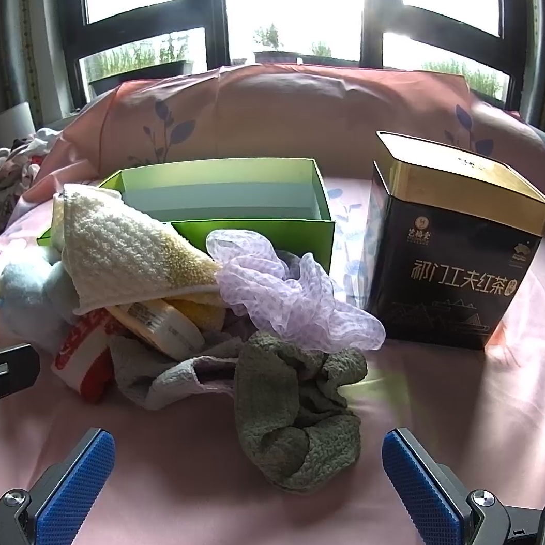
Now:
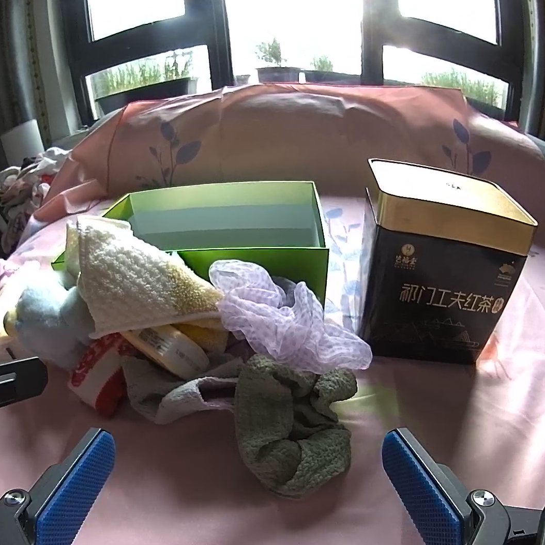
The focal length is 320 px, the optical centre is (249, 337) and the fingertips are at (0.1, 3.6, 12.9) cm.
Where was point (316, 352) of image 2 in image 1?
[326, 328]
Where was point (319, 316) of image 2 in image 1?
[329, 289]
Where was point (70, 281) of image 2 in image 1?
[55, 256]
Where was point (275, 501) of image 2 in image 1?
[280, 496]
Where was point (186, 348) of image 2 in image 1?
[179, 325]
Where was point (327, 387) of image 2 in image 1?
[337, 368]
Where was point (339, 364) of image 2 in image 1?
[351, 343]
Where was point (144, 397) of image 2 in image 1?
[133, 381]
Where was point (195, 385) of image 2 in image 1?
[189, 366]
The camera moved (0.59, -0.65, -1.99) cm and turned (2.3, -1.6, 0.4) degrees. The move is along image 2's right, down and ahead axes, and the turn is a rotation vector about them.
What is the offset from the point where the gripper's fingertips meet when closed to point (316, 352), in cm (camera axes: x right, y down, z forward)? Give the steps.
In image 1: (326, 328)
Lens distortion: too large to triangulate
Depth by eye ≈ 17.2 cm
Right of the camera = (x - centre x) * depth / focal length = (316 - 249) * 17.2 / 320 = 3.6 cm
Down from the camera = (y - centre y) * depth / focal length = (352 - 337) * 17.2 / 320 = 0.8 cm
Offset = (right, down, depth) - fingertips = (3.6, 0.8, 17.2) - (0.1, 3.6, 12.9) = (3.5, -2.8, 4.3) cm
Between the fingers? no
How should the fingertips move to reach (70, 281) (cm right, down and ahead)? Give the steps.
In image 1: (55, 256)
Lens distortion: too large to triangulate
Depth by eye ≈ 25.5 cm
Right of the camera ≈ -16.2 cm
Down from the camera ≈ -5.1 cm
Offset = (right, down, depth) - fingertips = (-16.2, -5.1, 25.5) - (0.1, 3.6, 12.9) = (-16.3, -8.7, 12.6) cm
Between the fingers? no
